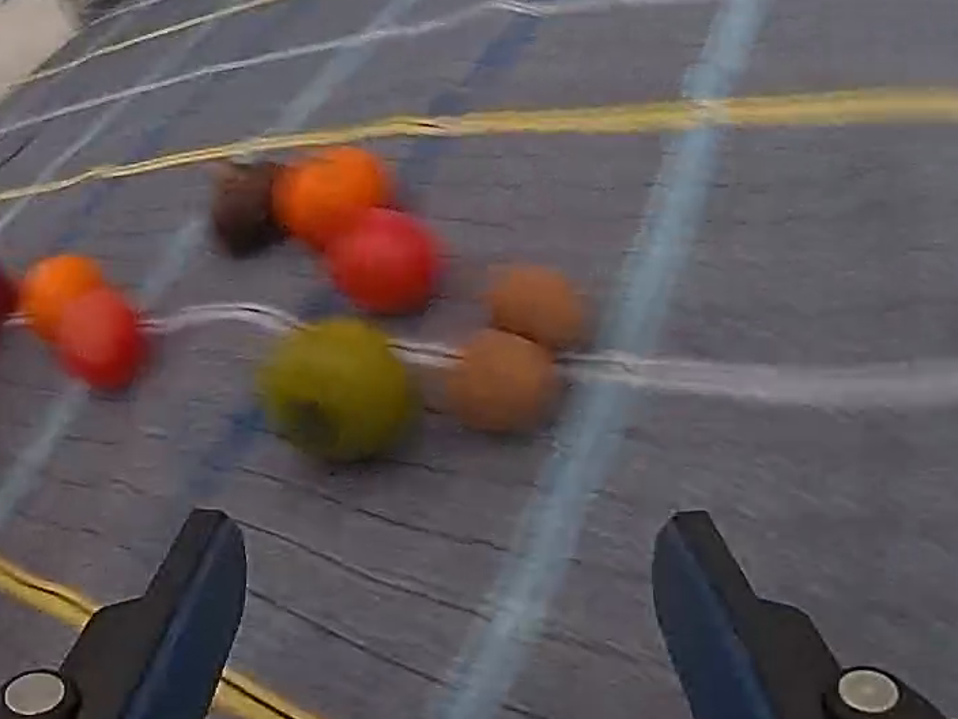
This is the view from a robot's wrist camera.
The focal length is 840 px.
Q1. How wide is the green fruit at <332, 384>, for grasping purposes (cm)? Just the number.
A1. 3.7

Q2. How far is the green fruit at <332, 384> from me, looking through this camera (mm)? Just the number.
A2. 196

